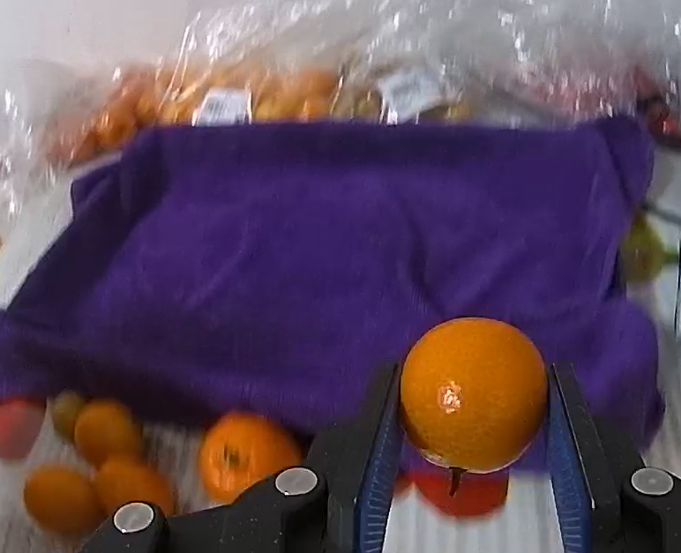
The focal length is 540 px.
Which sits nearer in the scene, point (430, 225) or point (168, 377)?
point (168, 377)

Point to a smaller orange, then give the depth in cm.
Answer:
[475,395], 10.1 cm

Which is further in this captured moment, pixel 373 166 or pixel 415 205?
pixel 373 166

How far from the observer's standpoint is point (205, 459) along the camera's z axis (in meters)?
0.204

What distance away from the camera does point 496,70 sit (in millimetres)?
357

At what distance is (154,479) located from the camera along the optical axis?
8.46 inches

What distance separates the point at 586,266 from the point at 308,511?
0.218 meters

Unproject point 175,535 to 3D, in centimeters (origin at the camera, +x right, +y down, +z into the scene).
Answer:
(-2.8, 4.0, 7.6)

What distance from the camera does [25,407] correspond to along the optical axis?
0.912 ft

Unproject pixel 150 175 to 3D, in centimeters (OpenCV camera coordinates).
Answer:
(-14.5, -7.2, 38.7)

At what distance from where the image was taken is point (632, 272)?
0.265 m

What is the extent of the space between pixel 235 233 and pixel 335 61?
0.179 m

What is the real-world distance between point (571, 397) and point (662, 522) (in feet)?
0.121

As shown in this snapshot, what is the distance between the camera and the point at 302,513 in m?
0.077

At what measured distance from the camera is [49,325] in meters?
0.295

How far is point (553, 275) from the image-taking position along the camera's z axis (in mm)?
266

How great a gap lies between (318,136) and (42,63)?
11.08 inches

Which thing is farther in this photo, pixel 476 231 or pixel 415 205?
pixel 415 205
